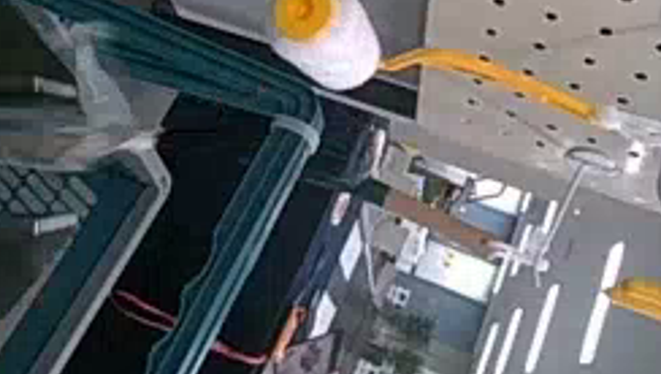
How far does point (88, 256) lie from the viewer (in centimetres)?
32.6

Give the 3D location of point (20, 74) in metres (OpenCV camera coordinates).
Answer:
(-0.070, -0.025, 0.129)

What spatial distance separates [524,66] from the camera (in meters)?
0.37

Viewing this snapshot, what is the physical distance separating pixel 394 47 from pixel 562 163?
0.16 meters

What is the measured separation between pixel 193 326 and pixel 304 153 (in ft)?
0.22

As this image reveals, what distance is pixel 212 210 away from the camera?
1.61 m

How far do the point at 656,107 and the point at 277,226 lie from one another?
4.251ft

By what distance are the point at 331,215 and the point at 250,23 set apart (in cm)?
120.2

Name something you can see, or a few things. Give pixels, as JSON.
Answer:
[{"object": "card", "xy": [25, 126]}]

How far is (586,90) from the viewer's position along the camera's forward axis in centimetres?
36.4

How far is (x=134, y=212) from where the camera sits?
1.119ft

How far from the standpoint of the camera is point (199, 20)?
0.56 metres

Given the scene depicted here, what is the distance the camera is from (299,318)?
156.6cm

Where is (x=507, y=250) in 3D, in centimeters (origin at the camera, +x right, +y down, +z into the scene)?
(12.9, 4.6, 43.3)

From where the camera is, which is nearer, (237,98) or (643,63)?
(237,98)

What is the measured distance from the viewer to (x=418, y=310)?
6.13 meters

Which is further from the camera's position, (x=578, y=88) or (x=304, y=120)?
(x=578, y=88)

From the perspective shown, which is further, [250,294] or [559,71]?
[250,294]
